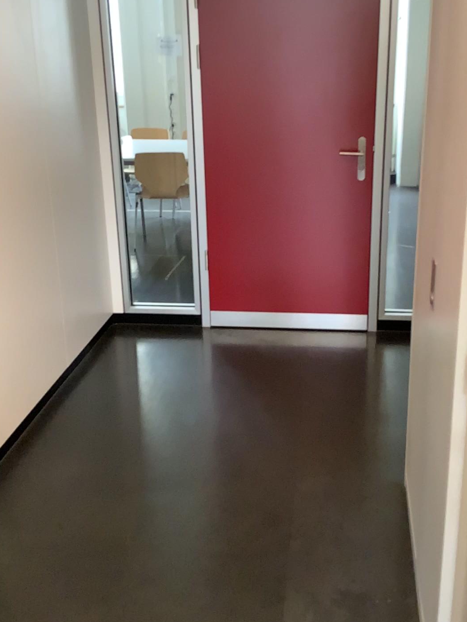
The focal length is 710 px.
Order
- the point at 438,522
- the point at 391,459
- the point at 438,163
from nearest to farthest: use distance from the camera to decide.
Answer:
the point at 438,522
the point at 438,163
the point at 391,459

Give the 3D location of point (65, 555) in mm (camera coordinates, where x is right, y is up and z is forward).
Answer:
(-550, -798, 2397)

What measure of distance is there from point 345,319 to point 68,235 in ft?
5.44

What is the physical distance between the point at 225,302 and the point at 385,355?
99 centimetres

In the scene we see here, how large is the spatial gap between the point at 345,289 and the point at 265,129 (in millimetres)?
1029

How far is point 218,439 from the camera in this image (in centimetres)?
306

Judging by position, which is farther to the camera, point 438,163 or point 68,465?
point 68,465

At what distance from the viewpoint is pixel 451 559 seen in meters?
1.56

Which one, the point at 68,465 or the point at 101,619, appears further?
the point at 68,465

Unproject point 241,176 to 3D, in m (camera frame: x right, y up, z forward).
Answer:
(0.05, 0.75, 3.89)

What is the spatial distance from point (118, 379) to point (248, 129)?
4.92ft

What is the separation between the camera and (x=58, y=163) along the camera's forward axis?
3342 mm

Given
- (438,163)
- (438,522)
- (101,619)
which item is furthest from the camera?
(101,619)

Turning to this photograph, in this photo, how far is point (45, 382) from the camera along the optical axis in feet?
11.0

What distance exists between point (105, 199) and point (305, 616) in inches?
102

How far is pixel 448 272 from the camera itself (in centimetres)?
174

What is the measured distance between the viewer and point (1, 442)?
289 centimetres

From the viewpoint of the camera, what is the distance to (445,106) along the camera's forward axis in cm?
187

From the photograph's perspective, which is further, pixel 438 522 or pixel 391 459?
pixel 391 459

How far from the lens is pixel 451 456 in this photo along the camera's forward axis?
156 cm

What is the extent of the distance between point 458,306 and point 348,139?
251cm

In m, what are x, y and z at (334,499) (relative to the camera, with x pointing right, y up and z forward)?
(0.37, -0.69, 2.63)

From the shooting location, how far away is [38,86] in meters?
3.08
